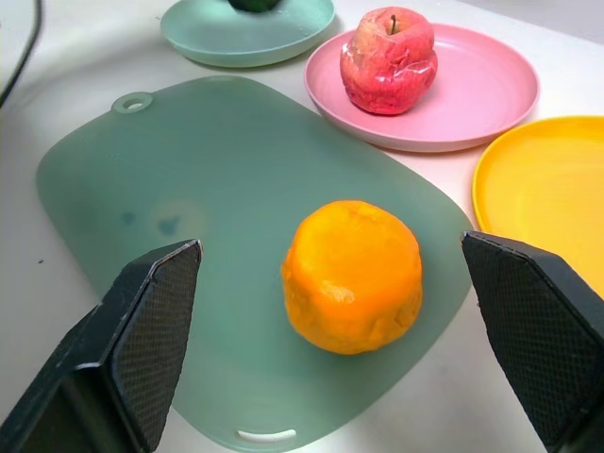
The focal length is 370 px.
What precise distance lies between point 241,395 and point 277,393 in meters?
0.018

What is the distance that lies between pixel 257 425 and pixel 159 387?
114mm

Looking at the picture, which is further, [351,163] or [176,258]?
[351,163]

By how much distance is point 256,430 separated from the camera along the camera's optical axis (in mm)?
167

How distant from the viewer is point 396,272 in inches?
6.01

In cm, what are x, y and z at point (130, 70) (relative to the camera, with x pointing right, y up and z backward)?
(-17.4, 16.3, -38.6)

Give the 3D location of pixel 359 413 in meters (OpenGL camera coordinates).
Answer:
(0.028, -0.087, -0.170)

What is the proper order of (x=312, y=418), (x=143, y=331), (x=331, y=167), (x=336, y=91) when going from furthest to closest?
(x=336, y=91) > (x=331, y=167) > (x=312, y=418) > (x=143, y=331)

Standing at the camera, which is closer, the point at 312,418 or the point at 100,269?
the point at 312,418

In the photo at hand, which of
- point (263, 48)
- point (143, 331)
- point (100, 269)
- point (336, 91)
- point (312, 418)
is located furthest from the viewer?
point (263, 48)

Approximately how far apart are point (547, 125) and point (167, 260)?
0.305 meters

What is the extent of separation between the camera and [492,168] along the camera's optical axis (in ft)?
0.846

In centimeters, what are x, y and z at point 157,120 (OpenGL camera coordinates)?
(-12.2, 9.2, -32.3)

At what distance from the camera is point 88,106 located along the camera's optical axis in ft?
1.136

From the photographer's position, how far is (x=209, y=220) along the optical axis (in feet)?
0.814

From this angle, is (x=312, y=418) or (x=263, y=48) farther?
(x=263, y=48)

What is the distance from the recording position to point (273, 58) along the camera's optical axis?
367 millimetres

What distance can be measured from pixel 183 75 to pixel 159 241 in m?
0.213

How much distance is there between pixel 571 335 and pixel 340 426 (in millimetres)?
130

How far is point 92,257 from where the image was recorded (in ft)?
0.764

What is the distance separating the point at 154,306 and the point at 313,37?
373 millimetres

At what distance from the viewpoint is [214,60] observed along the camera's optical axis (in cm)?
36.7

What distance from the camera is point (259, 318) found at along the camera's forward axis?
7.91 inches
